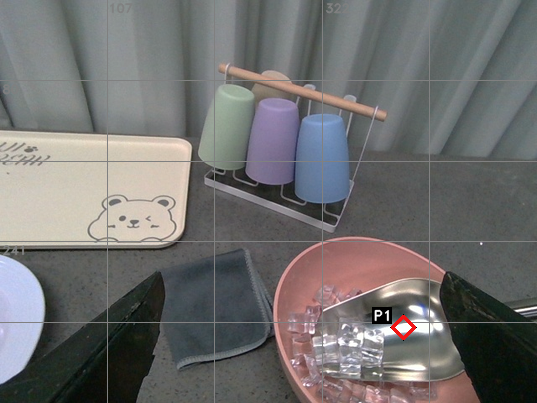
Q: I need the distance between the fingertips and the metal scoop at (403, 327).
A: about 256 mm
